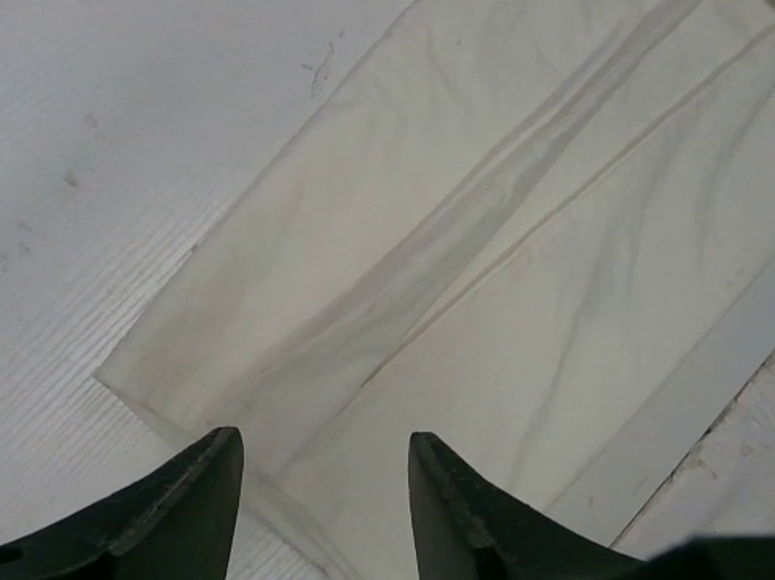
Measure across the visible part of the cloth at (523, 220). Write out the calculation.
Physical size ≈ 23.7 cm
Endpoints: (354, 71), (682, 361)
Size in the image = √((682 - 354)² + (361 - 71)²) = 438 px
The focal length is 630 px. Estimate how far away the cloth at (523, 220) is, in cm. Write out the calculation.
Depth = focal length · physical size / size in the image = 630 · 23.7 / 438 = 34.1 cm
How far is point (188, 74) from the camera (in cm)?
29.7
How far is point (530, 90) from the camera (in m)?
0.328
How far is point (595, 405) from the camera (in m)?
0.338
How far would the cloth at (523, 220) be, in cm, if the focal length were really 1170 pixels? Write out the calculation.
Depth = focal length · physical size / size in the image = 1170 · 23.7 / 438 = 63.3 cm
